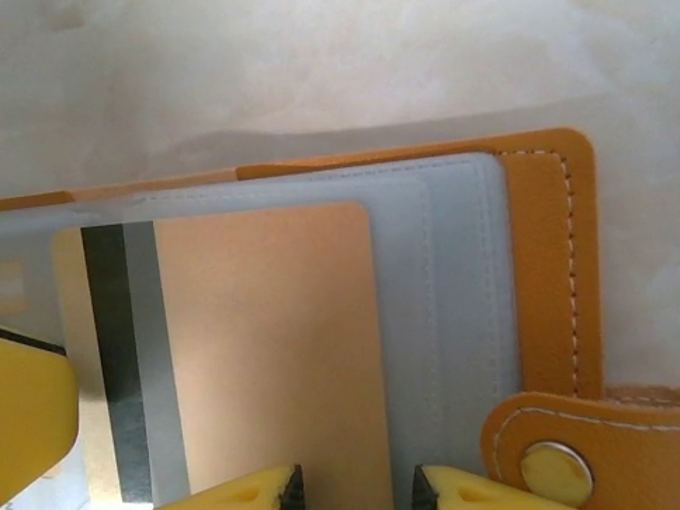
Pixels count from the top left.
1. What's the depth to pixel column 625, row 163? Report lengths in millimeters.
Somewhere near 86 millimeters.
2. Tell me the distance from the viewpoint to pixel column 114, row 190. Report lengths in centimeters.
The camera is 11.7 centimeters from pixel column 114, row 190.
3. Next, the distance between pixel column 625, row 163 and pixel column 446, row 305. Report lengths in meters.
It's about 0.036 meters.
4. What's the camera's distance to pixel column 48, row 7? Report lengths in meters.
It's roughly 0.122 meters from the lens.
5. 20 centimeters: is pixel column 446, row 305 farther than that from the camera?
No.
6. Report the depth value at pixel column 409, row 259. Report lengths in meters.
Roughly 0.086 meters from the viewpoint.
